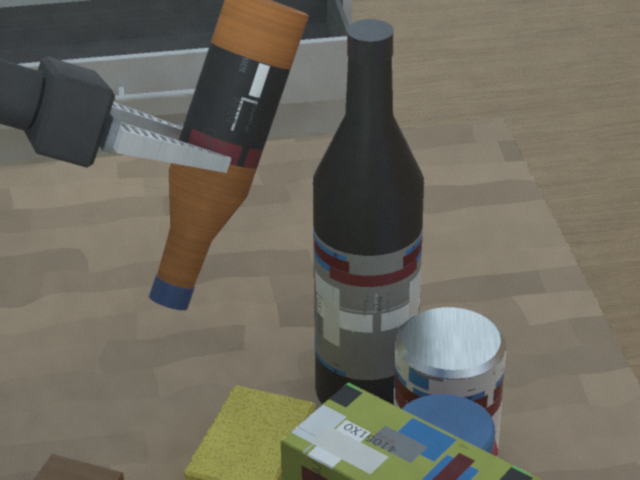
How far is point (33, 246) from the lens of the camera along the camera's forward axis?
133.9 centimetres

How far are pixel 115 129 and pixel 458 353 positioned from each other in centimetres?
27.4

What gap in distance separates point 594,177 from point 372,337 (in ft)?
6.734

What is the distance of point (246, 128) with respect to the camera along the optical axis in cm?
111.4

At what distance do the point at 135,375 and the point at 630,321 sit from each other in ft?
5.478

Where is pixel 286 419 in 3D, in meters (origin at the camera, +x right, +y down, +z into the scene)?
(-0.024, 0.126, 1.114)

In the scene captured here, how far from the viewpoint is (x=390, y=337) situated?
111.6cm

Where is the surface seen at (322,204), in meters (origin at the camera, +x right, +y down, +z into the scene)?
(0.002, -0.024, 1.066)

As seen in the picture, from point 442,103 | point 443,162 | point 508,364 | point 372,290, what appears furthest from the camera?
point 442,103

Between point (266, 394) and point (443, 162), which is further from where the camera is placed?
point (443, 162)

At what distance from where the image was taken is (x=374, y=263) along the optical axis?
1.074 m

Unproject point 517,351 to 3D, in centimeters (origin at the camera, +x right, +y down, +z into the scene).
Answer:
(15.2, 8.6, 122.2)

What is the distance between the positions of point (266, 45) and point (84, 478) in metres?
0.321

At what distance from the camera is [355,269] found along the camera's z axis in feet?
3.539

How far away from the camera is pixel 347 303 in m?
1.098

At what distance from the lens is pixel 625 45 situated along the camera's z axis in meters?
3.523

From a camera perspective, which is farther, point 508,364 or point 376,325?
point 508,364

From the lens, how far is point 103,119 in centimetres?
107.2

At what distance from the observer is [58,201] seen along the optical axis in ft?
4.570

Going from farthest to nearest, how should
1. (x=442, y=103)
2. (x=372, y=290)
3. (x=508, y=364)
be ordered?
(x=442, y=103)
(x=508, y=364)
(x=372, y=290)

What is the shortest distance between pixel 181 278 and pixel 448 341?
0.209 m

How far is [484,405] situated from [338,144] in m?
0.199

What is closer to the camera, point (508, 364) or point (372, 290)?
point (372, 290)
